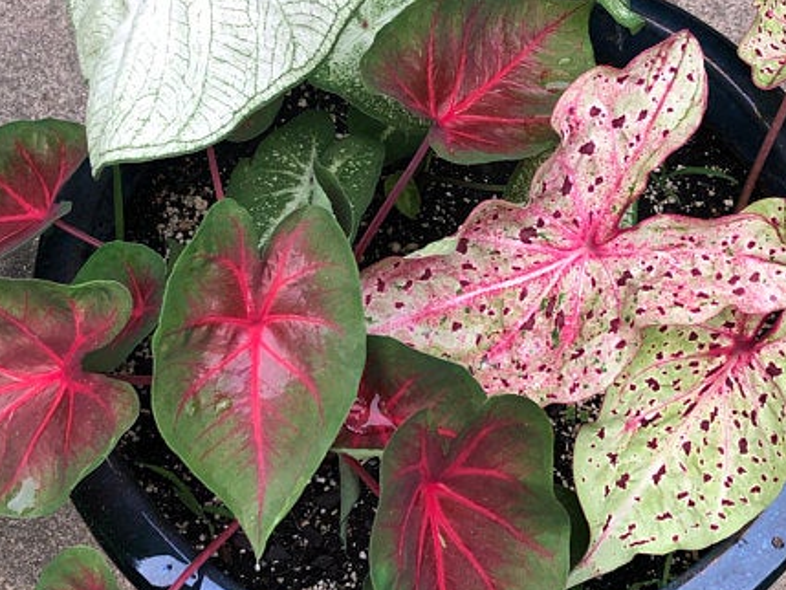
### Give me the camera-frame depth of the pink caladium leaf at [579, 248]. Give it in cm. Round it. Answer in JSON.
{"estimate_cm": 95}

